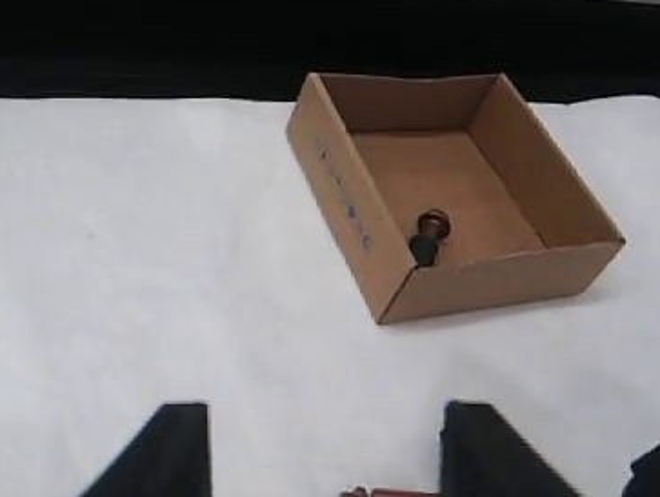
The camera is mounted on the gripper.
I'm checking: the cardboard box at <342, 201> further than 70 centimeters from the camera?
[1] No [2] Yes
[1] No
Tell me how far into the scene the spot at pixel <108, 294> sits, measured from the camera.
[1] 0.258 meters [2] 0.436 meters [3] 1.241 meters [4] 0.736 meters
[2] 0.436 meters
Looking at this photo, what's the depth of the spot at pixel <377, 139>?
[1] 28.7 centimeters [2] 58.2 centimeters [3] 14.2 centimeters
[2] 58.2 centimeters
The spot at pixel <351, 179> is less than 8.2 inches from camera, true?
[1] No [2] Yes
[1] No
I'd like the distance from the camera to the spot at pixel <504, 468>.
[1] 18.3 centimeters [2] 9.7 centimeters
[2] 9.7 centimeters
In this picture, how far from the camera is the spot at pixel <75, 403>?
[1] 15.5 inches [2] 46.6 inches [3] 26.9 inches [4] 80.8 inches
[1] 15.5 inches
